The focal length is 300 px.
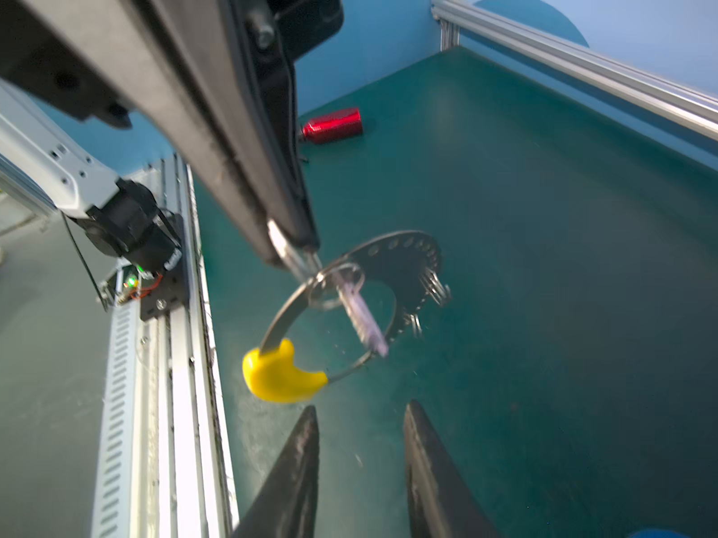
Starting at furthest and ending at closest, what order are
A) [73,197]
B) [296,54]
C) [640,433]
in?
[73,197]
[640,433]
[296,54]

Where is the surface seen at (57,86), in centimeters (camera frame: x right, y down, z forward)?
(-9.0, -5.1, 8.5)

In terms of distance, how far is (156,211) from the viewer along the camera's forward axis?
433 millimetres

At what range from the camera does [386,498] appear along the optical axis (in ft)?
0.96

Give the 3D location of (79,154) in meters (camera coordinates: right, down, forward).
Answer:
(-0.335, -0.129, 0.348)

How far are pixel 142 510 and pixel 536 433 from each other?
0.39 m

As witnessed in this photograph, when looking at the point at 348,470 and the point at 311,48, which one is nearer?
the point at 311,48

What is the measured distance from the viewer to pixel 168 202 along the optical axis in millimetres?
581

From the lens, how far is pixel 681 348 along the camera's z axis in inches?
12.21

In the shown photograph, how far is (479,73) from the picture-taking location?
631mm

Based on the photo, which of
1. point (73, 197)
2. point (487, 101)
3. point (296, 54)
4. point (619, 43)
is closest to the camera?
point (296, 54)

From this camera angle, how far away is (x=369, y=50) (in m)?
0.68

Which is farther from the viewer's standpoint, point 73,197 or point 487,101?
point 487,101

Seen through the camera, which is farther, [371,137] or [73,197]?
[371,137]

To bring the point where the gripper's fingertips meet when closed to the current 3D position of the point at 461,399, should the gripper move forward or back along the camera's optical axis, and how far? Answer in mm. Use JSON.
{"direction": "forward", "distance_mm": 225}

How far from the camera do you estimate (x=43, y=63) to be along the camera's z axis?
7.8 centimetres

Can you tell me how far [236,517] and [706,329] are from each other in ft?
1.63

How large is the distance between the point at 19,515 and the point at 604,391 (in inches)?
24.18

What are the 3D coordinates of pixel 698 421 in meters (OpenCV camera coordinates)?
(0.299, 0.126, 0.280)

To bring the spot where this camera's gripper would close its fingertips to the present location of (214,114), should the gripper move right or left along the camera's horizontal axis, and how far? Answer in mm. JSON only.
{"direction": "left", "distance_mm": 29}

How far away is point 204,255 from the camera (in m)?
0.49

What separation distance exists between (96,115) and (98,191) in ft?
1.16

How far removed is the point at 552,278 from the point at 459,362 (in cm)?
15.4

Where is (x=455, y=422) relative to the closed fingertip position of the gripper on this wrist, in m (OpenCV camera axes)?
(0.098, 0.098, 0.215)

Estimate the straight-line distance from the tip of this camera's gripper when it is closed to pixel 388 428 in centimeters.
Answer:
25.0

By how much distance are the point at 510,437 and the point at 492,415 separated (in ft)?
0.07

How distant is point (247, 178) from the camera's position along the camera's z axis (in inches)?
2.71
